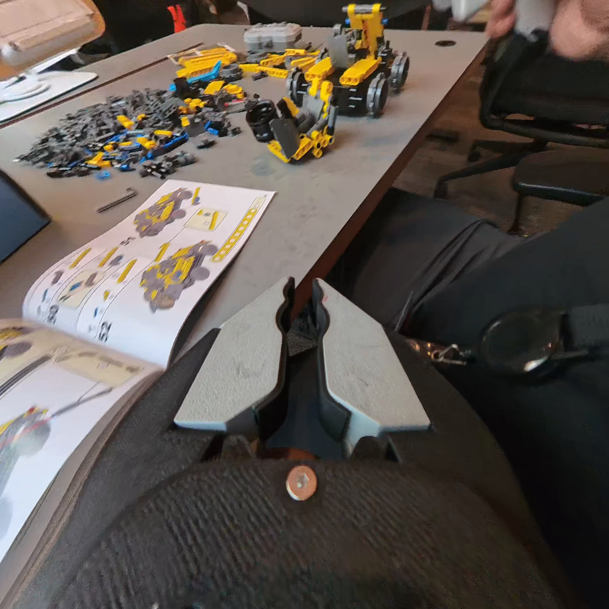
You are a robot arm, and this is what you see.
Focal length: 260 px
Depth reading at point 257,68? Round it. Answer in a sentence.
I'd say 17 inches.
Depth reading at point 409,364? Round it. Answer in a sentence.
I'd say 3 inches.
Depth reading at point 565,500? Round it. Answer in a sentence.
I'd say 4 inches.
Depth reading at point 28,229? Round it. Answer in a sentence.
I'd say 9 inches.
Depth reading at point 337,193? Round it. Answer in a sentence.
I'd say 9 inches.
